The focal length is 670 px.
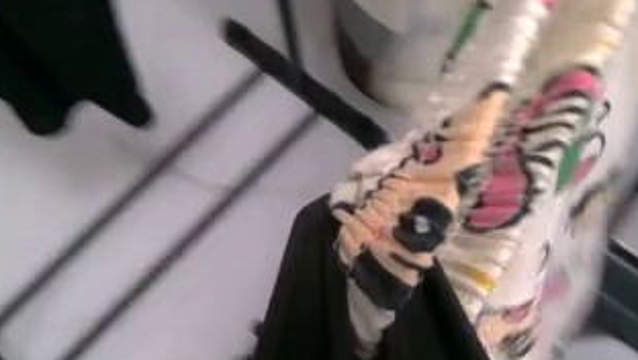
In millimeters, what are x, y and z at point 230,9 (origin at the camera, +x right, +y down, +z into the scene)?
(-176, -336, 1345)

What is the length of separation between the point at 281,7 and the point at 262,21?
11.67 inches

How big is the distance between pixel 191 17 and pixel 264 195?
430 mm

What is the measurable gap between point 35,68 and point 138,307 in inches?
18.73

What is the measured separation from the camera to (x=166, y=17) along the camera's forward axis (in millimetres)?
1351

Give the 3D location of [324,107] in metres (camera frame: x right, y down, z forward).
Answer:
(0.008, -0.127, 1.199)

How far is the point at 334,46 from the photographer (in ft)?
4.195

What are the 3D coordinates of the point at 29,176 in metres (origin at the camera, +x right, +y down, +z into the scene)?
(-0.531, -0.006, 1.208)

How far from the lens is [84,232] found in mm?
1147

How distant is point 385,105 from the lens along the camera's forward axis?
1.203m

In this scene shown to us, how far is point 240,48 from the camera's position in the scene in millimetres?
1283

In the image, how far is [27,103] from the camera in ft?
2.511

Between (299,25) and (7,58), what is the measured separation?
0.705 meters

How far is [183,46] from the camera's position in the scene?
1313 mm

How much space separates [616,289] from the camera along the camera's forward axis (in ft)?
1.799

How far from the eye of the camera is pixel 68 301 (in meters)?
1.091

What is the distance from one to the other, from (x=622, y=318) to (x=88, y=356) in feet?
2.664

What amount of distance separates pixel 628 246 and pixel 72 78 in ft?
1.860
